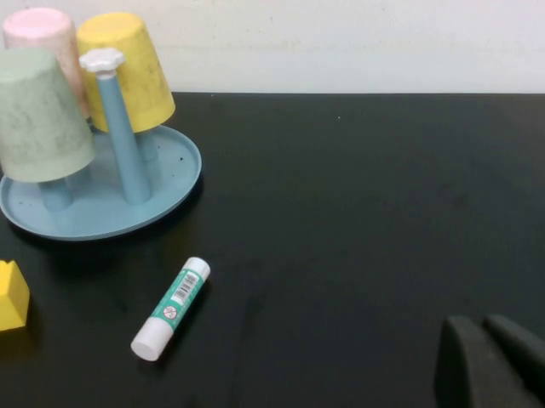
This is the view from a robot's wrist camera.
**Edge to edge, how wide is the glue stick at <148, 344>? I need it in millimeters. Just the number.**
18

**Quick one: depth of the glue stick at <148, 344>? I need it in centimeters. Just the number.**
32.7

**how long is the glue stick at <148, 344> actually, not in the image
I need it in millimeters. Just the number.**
84

